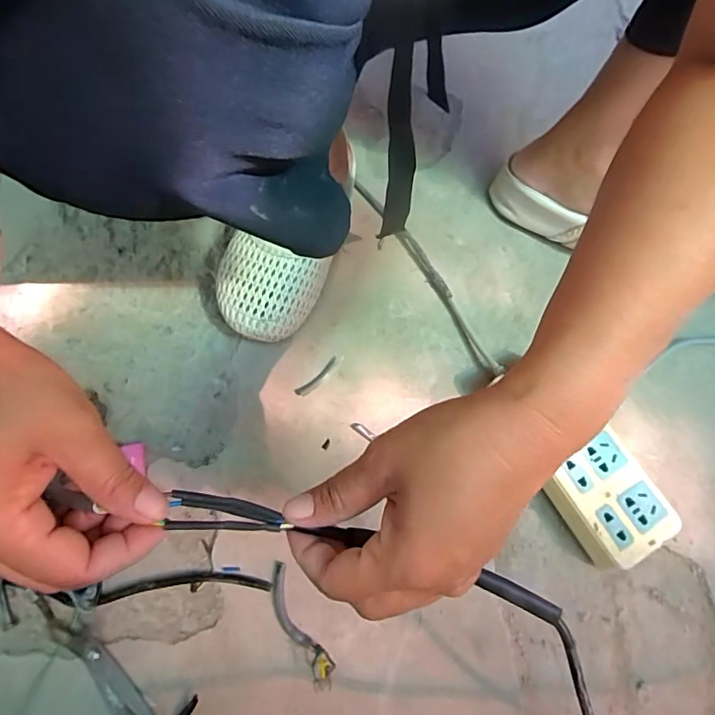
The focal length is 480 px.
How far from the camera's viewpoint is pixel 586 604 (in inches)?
16.12

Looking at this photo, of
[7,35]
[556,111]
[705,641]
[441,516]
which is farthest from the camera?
[556,111]

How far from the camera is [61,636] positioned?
0.373m

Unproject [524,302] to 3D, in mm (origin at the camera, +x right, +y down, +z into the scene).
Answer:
(183, -60, 530)

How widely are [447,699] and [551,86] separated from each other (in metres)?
0.735

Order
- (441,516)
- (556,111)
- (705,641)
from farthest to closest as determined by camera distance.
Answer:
(556,111) → (705,641) → (441,516)

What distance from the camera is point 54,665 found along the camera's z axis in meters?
0.372

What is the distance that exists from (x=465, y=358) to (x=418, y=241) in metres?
0.142

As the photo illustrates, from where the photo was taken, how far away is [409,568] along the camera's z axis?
204 millimetres

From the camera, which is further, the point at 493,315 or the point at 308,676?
the point at 493,315

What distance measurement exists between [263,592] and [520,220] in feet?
1.528

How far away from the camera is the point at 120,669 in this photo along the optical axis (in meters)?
0.366

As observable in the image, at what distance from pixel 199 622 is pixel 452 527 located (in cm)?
28.7

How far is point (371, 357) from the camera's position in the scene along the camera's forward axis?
0.485 meters

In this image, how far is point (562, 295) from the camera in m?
0.235

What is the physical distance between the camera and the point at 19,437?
0.195 metres

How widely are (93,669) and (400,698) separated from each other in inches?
9.24

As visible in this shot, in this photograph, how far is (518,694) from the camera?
15.01 inches

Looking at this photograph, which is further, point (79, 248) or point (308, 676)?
point (79, 248)

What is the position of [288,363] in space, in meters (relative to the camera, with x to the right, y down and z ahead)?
(-0.068, 0.006, 0.478)

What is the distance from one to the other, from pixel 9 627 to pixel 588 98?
0.668 m

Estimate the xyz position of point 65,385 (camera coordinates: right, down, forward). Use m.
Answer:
(-0.127, 0.012, 0.210)

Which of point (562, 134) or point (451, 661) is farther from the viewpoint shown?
point (562, 134)
